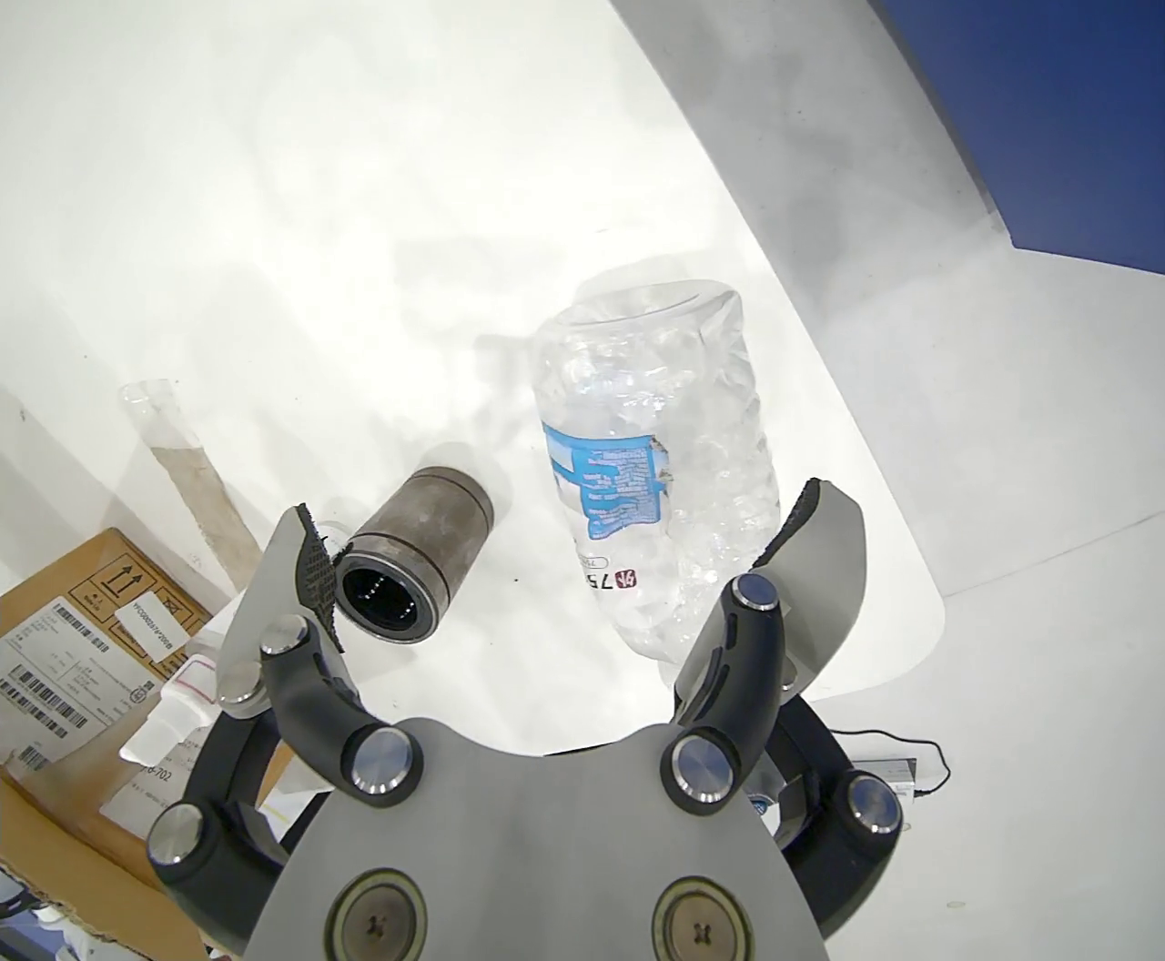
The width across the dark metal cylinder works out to 48 millimeters.
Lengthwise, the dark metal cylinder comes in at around 82 millimeters.
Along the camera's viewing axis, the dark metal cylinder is 178 millimeters out.
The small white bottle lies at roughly 170 millimeters from the camera.
